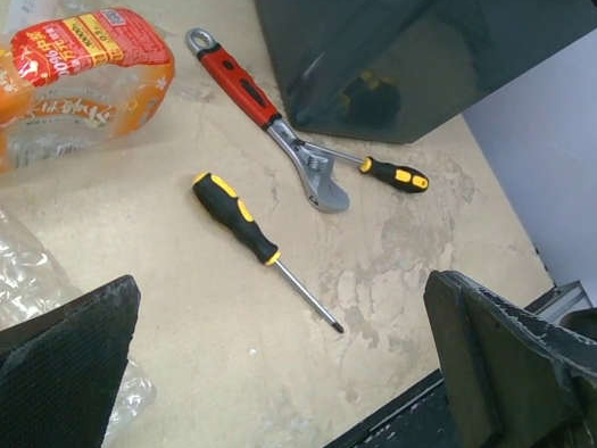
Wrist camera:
Looking at this frame, how far are the fingertips from the orange bottle @ (43, 93) in meters? 0.235 m
